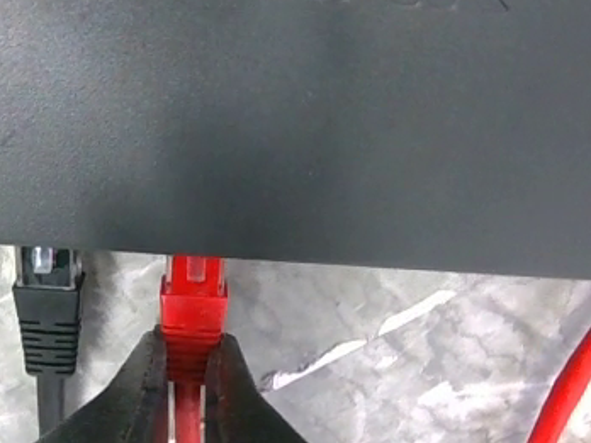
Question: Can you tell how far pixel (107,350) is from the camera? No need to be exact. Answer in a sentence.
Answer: In this image, the depth of pixel (107,350) is roughly 6 in.

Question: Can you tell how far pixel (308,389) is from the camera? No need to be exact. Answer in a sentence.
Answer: In this image, the depth of pixel (308,389) is roughly 6 in.

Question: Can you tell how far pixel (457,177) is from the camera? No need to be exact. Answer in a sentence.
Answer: In this image, the depth of pixel (457,177) is roughly 4 in.

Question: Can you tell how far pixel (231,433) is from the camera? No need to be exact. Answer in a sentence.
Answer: In this image, the depth of pixel (231,433) is roughly 3 in.

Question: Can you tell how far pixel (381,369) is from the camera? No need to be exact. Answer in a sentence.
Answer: In this image, the depth of pixel (381,369) is roughly 6 in.

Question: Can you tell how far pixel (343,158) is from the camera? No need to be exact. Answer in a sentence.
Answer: In this image, the depth of pixel (343,158) is roughly 4 in.

